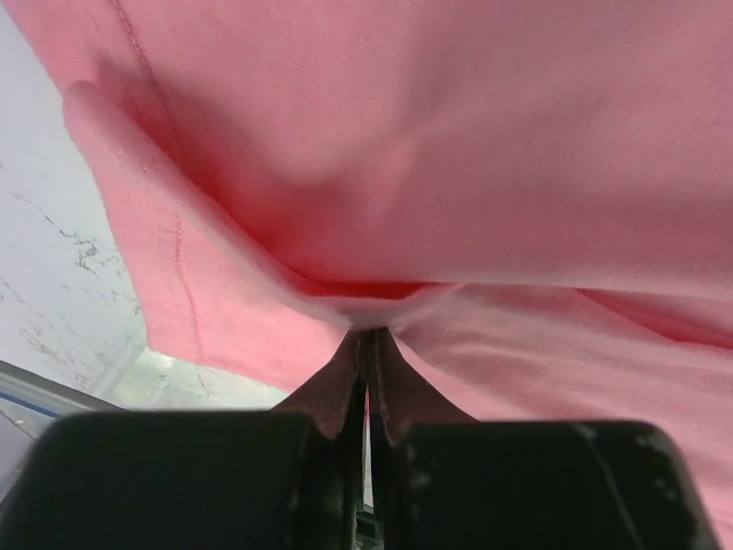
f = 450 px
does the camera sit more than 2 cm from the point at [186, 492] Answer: yes
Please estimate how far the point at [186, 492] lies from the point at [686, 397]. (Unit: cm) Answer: about 14.1 cm
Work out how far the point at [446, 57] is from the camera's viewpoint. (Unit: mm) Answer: about 74 mm
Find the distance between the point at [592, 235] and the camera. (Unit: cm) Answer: about 8.9 cm
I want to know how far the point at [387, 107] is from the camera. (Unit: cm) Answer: about 8.4 cm
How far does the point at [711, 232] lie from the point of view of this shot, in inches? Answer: about 3.3 in
